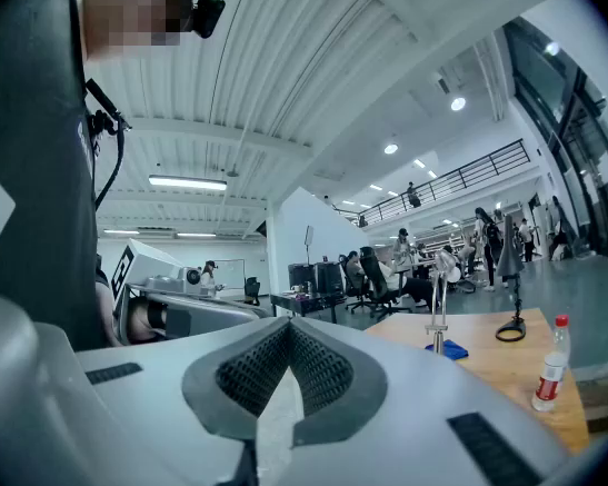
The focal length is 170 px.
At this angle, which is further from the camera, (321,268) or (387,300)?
(321,268)

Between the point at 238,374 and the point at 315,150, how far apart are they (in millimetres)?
2438

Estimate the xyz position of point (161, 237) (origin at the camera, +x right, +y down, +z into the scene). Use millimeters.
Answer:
(-3907, -147, 3742)

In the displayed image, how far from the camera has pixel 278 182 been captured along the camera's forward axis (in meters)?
3.062

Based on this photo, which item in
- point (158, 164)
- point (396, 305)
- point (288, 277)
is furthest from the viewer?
point (288, 277)

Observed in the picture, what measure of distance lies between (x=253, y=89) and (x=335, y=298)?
2521 millimetres

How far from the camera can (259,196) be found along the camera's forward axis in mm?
3501

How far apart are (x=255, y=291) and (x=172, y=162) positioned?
126.94 inches

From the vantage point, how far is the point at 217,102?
1281 mm

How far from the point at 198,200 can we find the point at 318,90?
9.811 ft

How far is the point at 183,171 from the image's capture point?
87.06 inches

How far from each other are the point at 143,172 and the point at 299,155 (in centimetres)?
254.4

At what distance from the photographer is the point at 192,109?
1270mm

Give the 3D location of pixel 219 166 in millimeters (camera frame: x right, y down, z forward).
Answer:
(-1310, -1204, 2300)

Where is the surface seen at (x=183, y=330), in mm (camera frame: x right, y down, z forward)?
(-84, 63, 95)

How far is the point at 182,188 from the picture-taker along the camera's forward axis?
269.4 centimetres

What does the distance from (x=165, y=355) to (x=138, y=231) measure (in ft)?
18.533

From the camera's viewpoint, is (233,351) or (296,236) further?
(296,236)

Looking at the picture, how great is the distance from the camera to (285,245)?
345.2 centimetres

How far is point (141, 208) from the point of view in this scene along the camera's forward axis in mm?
2929

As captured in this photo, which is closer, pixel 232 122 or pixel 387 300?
pixel 232 122

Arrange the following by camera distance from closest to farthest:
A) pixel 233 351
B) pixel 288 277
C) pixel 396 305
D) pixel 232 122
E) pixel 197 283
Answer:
1. pixel 233 351
2. pixel 197 283
3. pixel 232 122
4. pixel 396 305
5. pixel 288 277

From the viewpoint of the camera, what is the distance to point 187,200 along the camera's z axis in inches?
116.06
